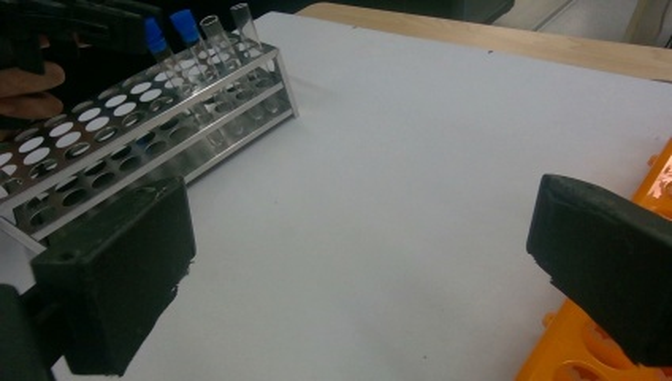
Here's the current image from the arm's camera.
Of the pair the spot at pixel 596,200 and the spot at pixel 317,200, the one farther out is the spot at pixel 317,200.
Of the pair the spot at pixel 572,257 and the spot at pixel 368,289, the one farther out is the spot at pixel 368,289.
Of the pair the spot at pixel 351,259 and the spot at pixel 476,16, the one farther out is the spot at pixel 476,16.
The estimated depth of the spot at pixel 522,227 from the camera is 8.6in.
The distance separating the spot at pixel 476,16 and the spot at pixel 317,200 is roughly 64.8in.
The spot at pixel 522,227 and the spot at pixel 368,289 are 4.2in apart.
